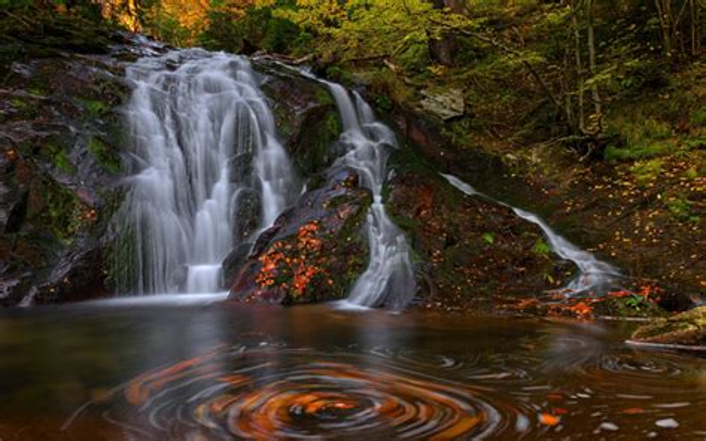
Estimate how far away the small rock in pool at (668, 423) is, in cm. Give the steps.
Edge pixels: (654, 424), (679, 423)
True size ≈ 12.4 cm
Apparent size = sqrt((679 - 654)^2 + (424 - 423)^2) = 25 px
Focal length ≈ 540 px
Depth = focal length * true size / apparent size = 540 * 12.4 / 25 = 267.8 cm
